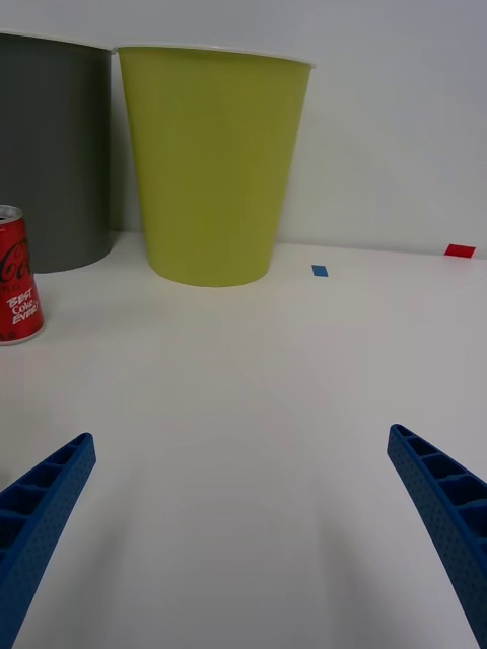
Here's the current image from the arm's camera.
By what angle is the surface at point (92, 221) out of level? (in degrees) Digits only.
86
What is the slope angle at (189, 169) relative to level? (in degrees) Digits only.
85
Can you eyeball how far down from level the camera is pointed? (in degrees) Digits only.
31
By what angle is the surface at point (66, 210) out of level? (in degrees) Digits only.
86
